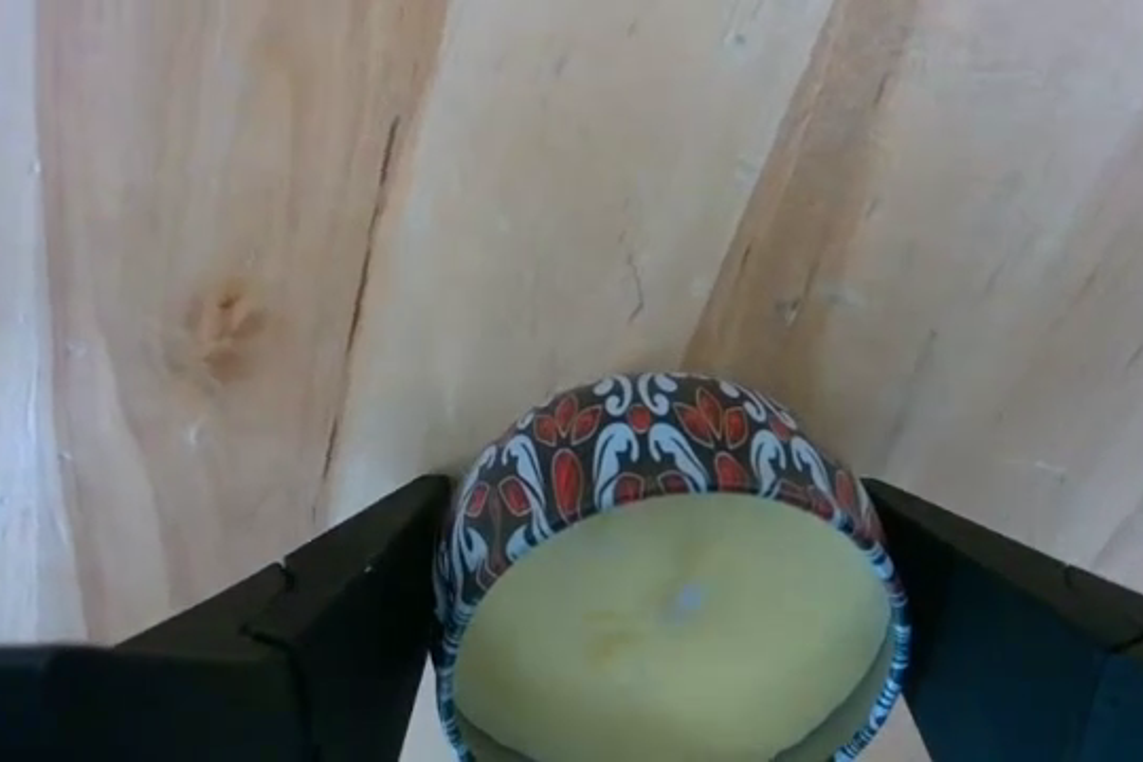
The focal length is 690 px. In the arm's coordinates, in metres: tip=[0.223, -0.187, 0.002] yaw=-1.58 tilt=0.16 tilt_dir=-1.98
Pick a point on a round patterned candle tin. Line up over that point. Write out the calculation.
Round patterned candle tin: at (667, 604)
Spot straight below the gripper: (651, 506)
Offset right in the picture ≈ -0.002 m
Offset up in the picture ≈ -0.003 m
Picture right, in the arm's axes = (cos(yaw), sin(yaw)) = (cos(-1.58), sin(-1.58)) = (-0.009, -1.000)
Picture up, in the arm's axes = (-sin(yaw), cos(yaw)) = (1.000, -0.009)
Move = offset right × picture right + offset up × picture up = -0.002 × (-0.009, -1.000) + (-0.003) × (1.000, -0.009) = (-0.003, 0.002) m
New position = tip + move = (0.223, -0.187) + (-0.003, 0.002) = (0.220, -0.185) m
Length of the move = √((-0.003)² + 0.002²) = 0.004 m
Lined up before the move (within 0.02 m)? 0.004 < 0.02, so yes
